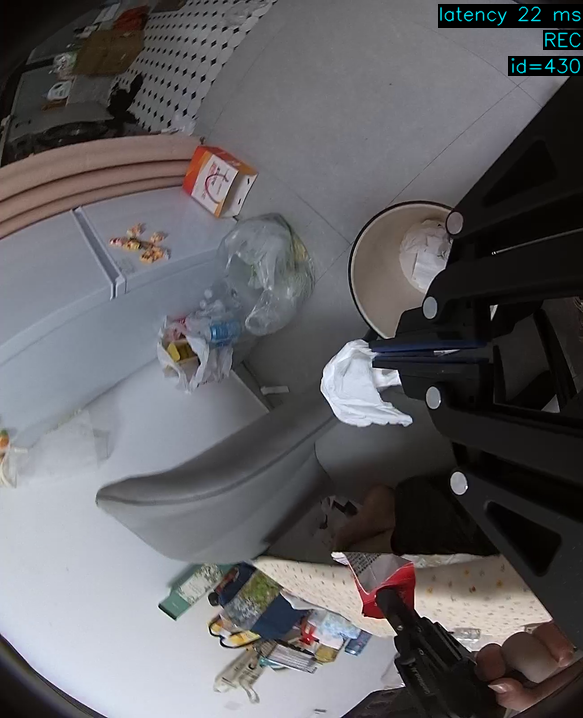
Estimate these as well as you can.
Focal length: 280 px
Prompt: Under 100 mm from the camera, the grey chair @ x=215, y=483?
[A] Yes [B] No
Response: B

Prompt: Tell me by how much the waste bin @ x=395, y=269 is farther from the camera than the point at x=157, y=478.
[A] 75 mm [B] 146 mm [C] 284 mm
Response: C

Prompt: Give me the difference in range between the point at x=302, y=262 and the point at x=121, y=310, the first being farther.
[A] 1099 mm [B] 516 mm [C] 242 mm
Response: C

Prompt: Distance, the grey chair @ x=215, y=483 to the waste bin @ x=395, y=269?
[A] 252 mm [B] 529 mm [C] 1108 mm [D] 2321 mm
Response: B

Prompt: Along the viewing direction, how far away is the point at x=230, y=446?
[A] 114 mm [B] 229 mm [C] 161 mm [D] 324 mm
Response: D

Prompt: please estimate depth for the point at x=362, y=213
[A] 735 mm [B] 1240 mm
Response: A

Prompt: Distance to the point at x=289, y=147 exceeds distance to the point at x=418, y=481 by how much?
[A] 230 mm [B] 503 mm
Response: A

